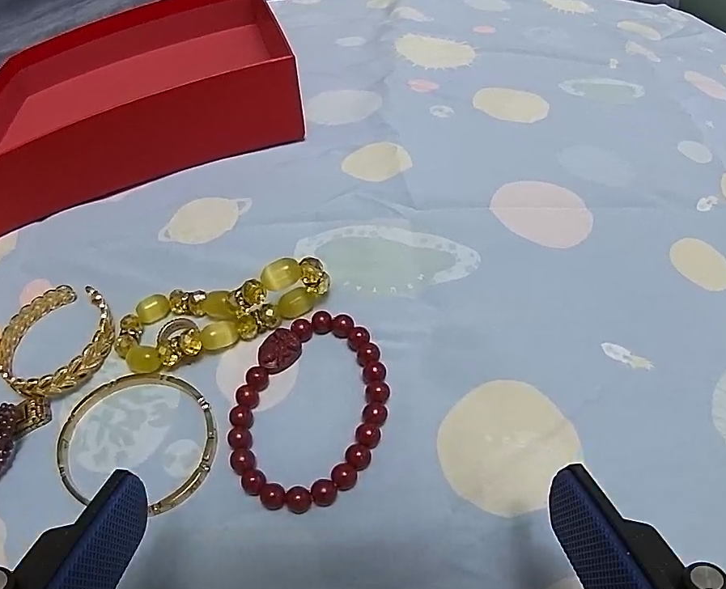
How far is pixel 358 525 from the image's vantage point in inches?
5.25

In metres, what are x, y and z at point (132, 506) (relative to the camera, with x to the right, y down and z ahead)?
(-0.053, 0.048, 0.099)

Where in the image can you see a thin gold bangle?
[210, 432]

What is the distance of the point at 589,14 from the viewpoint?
16.55 inches

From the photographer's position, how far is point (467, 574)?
0.121 m

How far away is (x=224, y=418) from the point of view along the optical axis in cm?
15.9

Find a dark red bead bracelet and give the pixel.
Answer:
[377,396]

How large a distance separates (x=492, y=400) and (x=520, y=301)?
44 mm

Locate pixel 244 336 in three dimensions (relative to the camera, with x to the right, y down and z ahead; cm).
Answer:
(-4.3, 1.5, 17.7)

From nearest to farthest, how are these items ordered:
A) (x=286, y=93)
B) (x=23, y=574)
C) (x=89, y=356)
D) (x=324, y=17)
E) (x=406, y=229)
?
1. (x=23, y=574)
2. (x=89, y=356)
3. (x=406, y=229)
4. (x=286, y=93)
5. (x=324, y=17)

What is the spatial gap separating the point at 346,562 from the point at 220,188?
0.184 m

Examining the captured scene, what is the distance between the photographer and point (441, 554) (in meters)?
0.126

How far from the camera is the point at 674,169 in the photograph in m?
0.239

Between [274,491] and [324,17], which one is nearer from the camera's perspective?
[274,491]

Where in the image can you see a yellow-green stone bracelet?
(226, 311)

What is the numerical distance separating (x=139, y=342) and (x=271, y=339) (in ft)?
0.184

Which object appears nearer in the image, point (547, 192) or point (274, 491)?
point (274, 491)

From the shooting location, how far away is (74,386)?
0.169 m

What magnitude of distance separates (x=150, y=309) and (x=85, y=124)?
11.0cm

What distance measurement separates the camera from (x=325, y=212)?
221 millimetres
